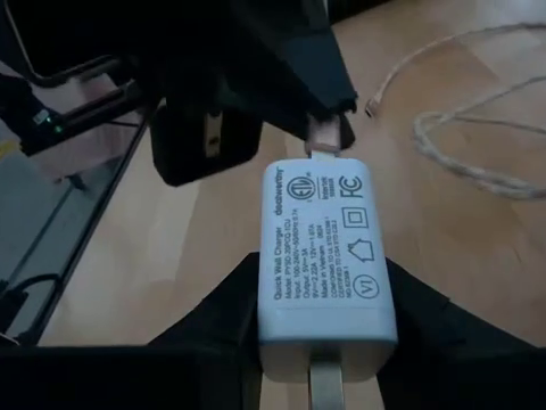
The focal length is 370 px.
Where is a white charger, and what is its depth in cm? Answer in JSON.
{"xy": [327, 256], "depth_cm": 7.3}
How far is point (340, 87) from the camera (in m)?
0.114
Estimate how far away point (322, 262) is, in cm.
7.2
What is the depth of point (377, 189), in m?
0.246
